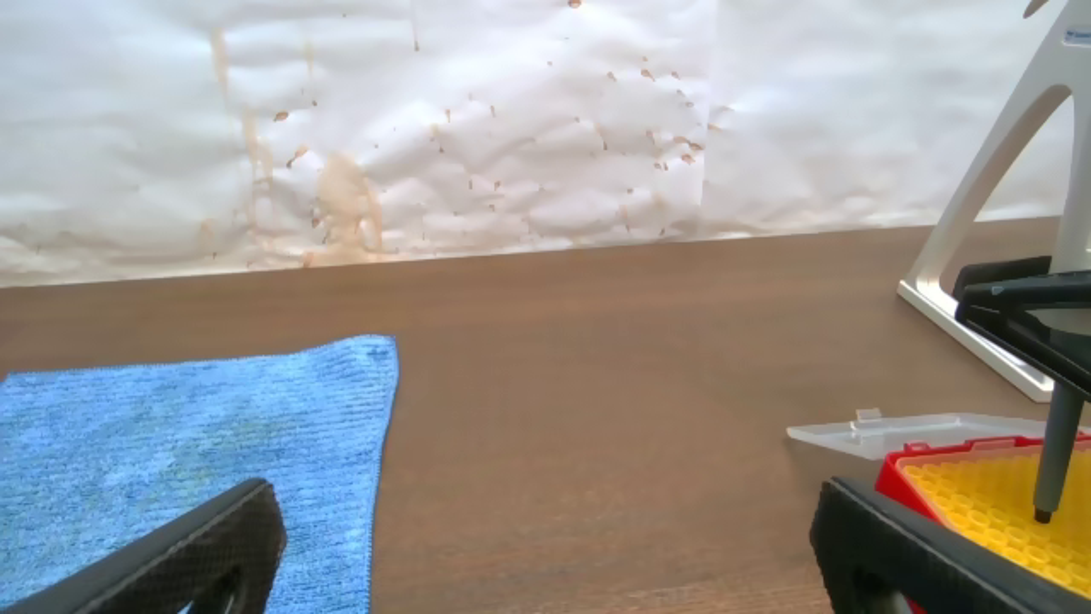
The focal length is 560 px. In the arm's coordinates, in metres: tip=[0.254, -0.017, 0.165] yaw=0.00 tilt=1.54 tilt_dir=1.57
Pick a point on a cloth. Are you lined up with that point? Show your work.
Cloth: pixel (190, 451)
Where the gripper would land if lowered straight down: below the image
Offset right in the image ~ -0.233 m
Offset up in the image ~ 0.182 m
Image right, in the arm's axes = (cos(yaw), sin(yaw)) = (cos(0.00), sin(0.00)) = (1.000, 0.000)
Image up, in the arm's axes = (-sin(yaw), cos(yaw)) = (0.000, 1.000)
Move = offset right * image right + offset up * image up = -0.233 * (1.000, 0.000) + 0.182 * (0.000, 1.000) = (-0.233, 0.182) m
New position = tip + move = (0.254, -0.017) + (-0.233, 0.182) = (0.021, 0.165) m
Distance to move = sqrt((-0.233)**2 + 0.182**2) = 0.296 m
Lined up (within 0.02 m)? 0.296 >= 0.02, so no
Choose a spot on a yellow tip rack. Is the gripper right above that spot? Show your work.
Yellow tip rack: pixel (981, 492)
Where the gripper would land if lowered straight down: below the image
Offset right in the image ~ 0.190 m
Offset up in the image ~ 0.120 m
Image right, in the arm's axes = (cos(yaw), sin(yaw)) = (cos(0.00), sin(0.00)) = (1.000, 0.000)
Image up, in the arm's axes = (-sin(yaw), cos(yaw)) = (0.000, 1.000)
Move = offset right * image right + offset up * image up = 0.190 * (1.000, 0.000) + 0.120 * (0.000, 1.000) = (0.190, 0.120) m
New position = tip + move = (0.254, -0.017) + (0.190, 0.120) = (0.444, 0.103) m
Distance to move = sqrt(0.190**2 + 0.120**2) = 0.225 m
Lined up (within 0.02 m)? 0.225 >= 0.02, so no
